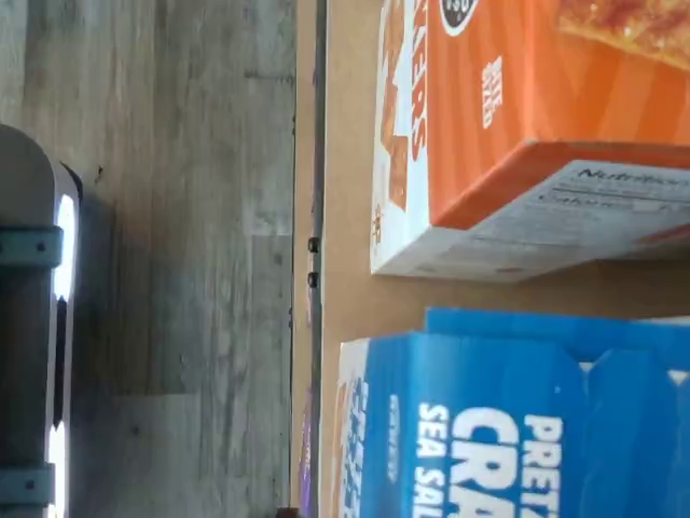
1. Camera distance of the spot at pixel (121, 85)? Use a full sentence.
In this image, the depth of the spot at pixel (121, 85) is roughly 104.7 centimeters.
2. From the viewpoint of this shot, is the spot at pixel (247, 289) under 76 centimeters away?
no
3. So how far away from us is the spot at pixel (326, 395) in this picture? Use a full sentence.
The camera is separated from the spot at pixel (326, 395) by 31.4 centimeters.
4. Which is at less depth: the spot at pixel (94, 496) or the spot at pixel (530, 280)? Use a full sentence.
Of the spot at pixel (94, 496) and the spot at pixel (530, 280), the shallower in depth is the spot at pixel (530, 280).
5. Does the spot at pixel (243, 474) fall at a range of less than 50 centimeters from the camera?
no
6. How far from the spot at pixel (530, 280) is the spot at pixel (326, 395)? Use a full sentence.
From the spot at pixel (326, 395) to the spot at pixel (530, 280) it is 11.6 centimeters.
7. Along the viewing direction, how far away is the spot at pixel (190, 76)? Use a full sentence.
The depth of the spot at pixel (190, 76) is 106.3 centimeters.
